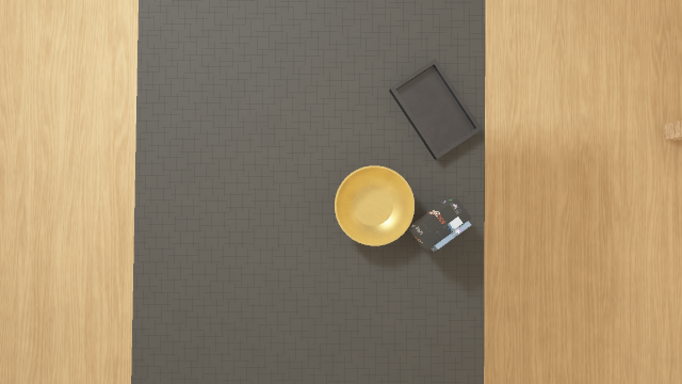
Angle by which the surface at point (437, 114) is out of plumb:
90°
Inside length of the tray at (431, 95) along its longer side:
5.2 inches
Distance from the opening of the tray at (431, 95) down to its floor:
0.4 inches
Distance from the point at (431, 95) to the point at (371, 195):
8.0 inches
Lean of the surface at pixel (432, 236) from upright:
90°
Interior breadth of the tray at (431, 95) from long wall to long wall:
3.1 inches
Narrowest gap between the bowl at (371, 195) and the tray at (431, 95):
2.8 inches
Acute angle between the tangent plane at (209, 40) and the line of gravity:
90°
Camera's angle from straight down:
1°
